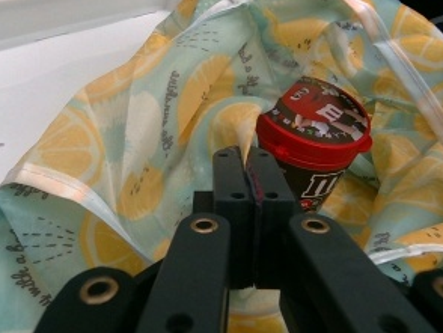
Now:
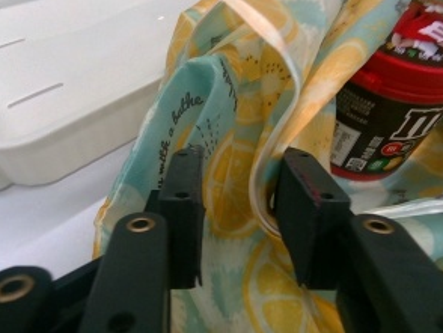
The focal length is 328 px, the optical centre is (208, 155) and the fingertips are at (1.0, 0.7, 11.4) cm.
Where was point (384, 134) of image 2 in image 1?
[297, 193]
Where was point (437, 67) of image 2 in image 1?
[329, 143]
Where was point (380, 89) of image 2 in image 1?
[288, 159]
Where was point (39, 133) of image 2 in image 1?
out of view
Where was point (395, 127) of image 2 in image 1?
[304, 187]
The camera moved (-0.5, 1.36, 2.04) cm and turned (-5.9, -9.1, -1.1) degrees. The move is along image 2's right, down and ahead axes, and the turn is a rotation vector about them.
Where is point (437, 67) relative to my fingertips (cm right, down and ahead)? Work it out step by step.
Same point in image 1: (329, 143)
Lens distortion: small
Corrected for the turn = (329, 143) rotated by (5.9, 9.1, 1.1) degrees = (395, 110)
Shift in y = 110 - 67 = 43 px
Pixels from centre = 110 - 155 = -45 px
Depth = (focal length · move down - pixels from centre · move ahead) / shift = (328 · 1.36 - (-45) · 2.04) / 43 = (446.08 - (-91.8)) / 43 = 537.88 / 43 = 12.5 cm
Right of the camera = (x - centre x) · depth / focal length = (437 - 208) · 12.5 / 328 = 8.7 cm
Down from the camera = (y - centre y) · depth / focal length = (67 - 155) · 12.5 / 328 = -3.4 cm
Offset = (right, down, depth) - fingertips = (8.7, -3.4, 12.5) - (1.0, 0.7, 11.4) = (7.7, -4.1, 1.1) cm
Would closing now pinch that exact spot? no
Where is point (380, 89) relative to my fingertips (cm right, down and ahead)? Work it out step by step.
Same point in image 1: (288, 159)
Lens distortion: small
Corrected for the turn = (288, 159) rotated by (5.9, 9.1, 1.1) degrees = (347, 127)
Shift in y = 127 - 89 = 38 px
Pixels from centre = 127 - 155 = -28 px
Depth = (focal length · move down - pixels from centre · move ahead) / shift = (328 · 1.36 - (-28) · 2.04) / 38 = (446.08 - (-57.12)) / 38 = 503.2 / 38 = 13.2 cm
Right of the camera = (x - centre x) · depth / focal length = (380 - 208) · 13.2 / 328 = 6.9 cm
Down from the camera = (y - centre y) · depth / focal length = (89 - 155) · 13.2 / 328 = -2.7 cm
Offset = (right, down, depth) - fingertips = (6.9, -2.7, 13.2) - (1.0, 0.7, 11.4) = (5.9, -3.4, 1.8) cm
Would closing now pinch that exact spot? no
